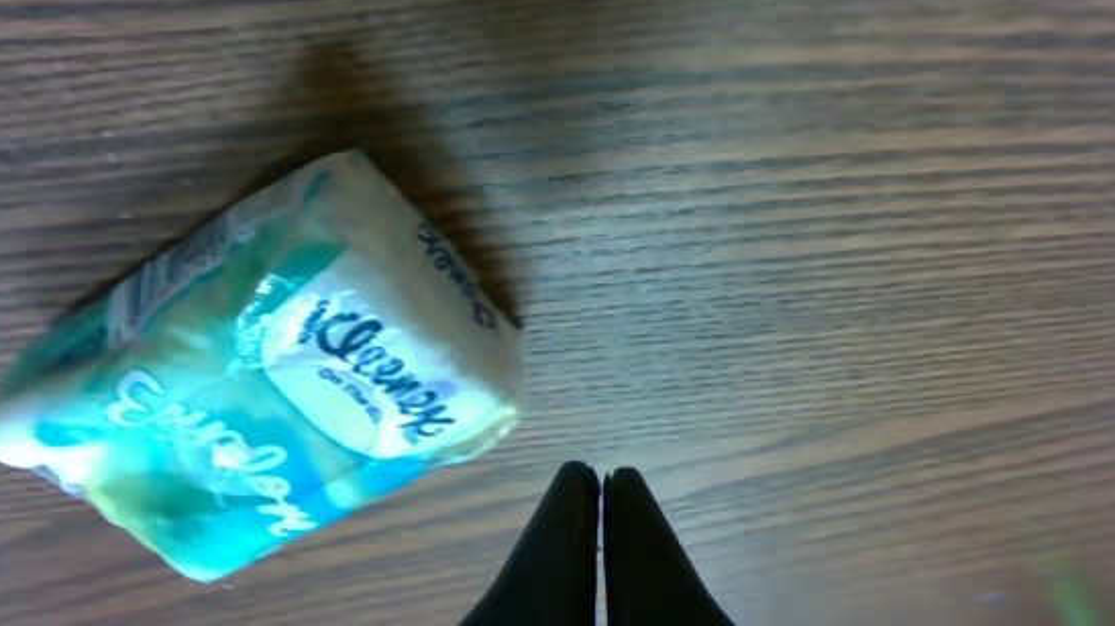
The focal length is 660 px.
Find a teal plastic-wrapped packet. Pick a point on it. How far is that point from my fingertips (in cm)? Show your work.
Where the fingertips would meet: at (606, 499), depth ≈ 9.5 cm
Teal plastic-wrapped packet: at (290, 370), depth ≈ 9.3 cm
Ahead = object depth - fingertip depth = 9.3 - 9.5 = -0.2 cm
Right of the fingertips ≈ -4.5 cm
Down from the fingertips ≈ -1.9 cm
Total distance = sqrt(ahead^2 + right^2 + down^2) = sqrt((-0.2)^2 + (-4.5)^2 + (-1.9)^2) = 4.9 cm
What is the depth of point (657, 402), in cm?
14.7
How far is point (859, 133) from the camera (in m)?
0.11
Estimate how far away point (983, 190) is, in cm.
12.2
